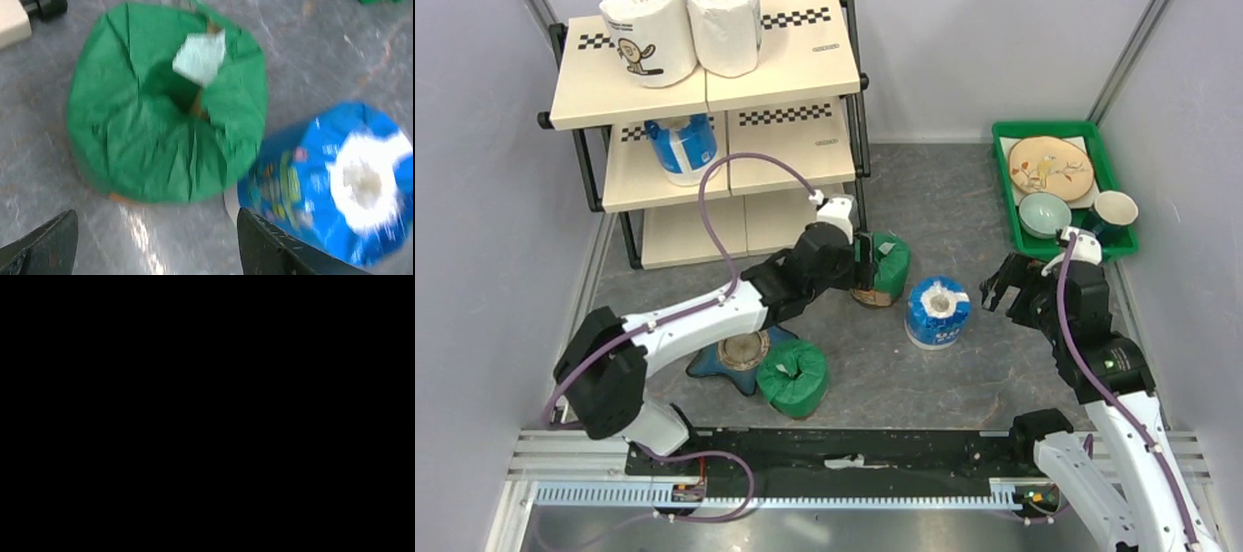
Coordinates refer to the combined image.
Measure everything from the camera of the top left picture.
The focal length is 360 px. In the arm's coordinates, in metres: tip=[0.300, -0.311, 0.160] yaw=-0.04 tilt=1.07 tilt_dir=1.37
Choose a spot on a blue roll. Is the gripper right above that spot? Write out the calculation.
Blue roll: at (338, 183)
Where the gripper would land: (107, 227)
Gap right in the image ≈ 0.132 m
Gap up in the image ≈ 0.025 m
Image right, in the arm's axes = (cos(yaw), sin(yaw)) = (cos(-0.04), sin(-0.04)) = (0.999, -0.040)
Image up, in the arm's axes = (-sin(yaw), cos(yaw)) = (0.040, 0.999)
Move = gap right × image right + gap up × image up = 0.132 × (0.999, -0.040) + 0.025 × (0.040, 0.999) = (0.133, 0.020) m
Goal = tip + move = (0.300, -0.311) + (0.133, 0.020) = (0.433, -0.291) m
Length of the move = √(0.133² + 0.020²) = 0.134 m
Lined up (within 0.02 m)? 0.134 ≥ 0.02, so no
